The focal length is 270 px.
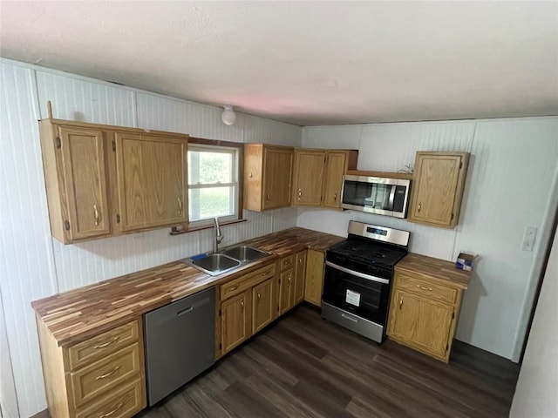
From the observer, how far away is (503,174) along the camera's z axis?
261 cm

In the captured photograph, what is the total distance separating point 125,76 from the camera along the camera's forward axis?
71.1 inches

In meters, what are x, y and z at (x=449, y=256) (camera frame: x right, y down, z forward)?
(1.90, 0.53, 2.96)

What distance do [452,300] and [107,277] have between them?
10.1 feet

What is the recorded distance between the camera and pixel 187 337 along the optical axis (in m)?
2.13

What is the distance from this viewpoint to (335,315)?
317 centimetres

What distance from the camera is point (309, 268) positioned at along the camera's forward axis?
11.3 feet

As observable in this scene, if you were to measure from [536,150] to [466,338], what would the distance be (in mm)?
2064

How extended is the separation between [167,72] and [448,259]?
323 cm

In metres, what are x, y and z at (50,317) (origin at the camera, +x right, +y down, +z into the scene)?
(-1.44, 0.68, 1.68)

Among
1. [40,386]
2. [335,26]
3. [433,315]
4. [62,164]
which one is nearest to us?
[335,26]

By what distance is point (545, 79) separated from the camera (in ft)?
4.81

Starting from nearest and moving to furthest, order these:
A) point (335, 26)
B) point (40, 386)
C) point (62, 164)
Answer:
1. point (335, 26)
2. point (62, 164)
3. point (40, 386)

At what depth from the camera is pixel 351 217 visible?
365 centimetres

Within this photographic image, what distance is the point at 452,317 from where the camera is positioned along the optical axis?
2533 millimetres

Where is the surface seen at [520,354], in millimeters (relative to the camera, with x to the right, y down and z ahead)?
(2440, 1478, 2693)

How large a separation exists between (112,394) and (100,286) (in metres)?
0.76

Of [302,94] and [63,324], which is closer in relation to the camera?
[63,324]

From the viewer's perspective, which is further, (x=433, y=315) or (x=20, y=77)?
(x=433, y=315)

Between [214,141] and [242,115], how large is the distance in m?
0.54

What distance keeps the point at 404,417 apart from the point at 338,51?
103 inches

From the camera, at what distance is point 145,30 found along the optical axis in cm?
111

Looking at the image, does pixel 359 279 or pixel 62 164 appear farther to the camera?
pixel 359 279
